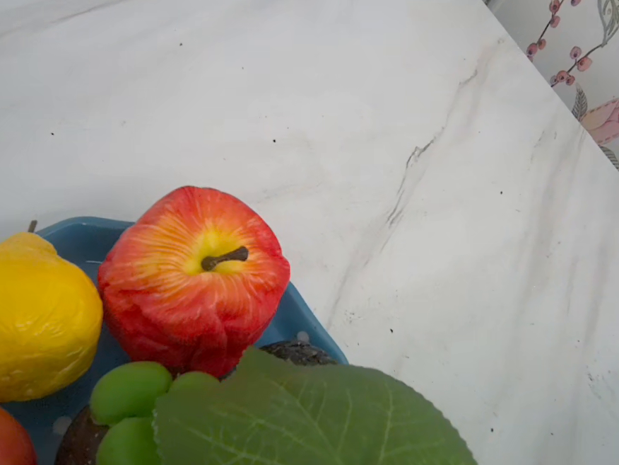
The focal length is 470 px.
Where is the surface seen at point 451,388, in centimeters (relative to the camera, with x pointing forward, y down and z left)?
(28.0, 8.9, -8.7)

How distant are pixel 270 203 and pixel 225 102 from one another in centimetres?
7.9

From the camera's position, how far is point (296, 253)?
28.8cm

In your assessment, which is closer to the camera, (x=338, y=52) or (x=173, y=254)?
(x=173, y=254)

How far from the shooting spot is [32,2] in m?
0.311

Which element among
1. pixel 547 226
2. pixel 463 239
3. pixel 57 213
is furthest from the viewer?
pixel 547 226

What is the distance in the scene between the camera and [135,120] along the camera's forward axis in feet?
0.963

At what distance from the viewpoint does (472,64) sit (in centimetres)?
52.0

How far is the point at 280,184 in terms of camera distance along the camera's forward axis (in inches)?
12.33

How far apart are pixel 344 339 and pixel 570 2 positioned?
58.1 centimetres

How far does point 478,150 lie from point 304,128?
7.06 inches

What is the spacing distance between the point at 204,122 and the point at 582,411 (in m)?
0.314

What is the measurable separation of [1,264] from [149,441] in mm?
75

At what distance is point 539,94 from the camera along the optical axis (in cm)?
55.1

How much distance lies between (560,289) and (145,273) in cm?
33.7

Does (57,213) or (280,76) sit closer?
(57,213)

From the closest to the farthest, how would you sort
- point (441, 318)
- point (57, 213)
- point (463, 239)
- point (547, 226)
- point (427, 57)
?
point (57, 213)
point (441, 318)
point (463, 239)
point (547, 226)
point (427, 57)

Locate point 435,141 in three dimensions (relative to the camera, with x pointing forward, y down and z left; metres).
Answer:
(0.413, -0.073, -0.110)

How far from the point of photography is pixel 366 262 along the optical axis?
0.307 meters

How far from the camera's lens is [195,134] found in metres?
0.307

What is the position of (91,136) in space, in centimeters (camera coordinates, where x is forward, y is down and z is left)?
(27.5, -4.9, 12.1)

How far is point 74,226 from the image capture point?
0.707 feet

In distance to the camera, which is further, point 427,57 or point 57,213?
point 427,57
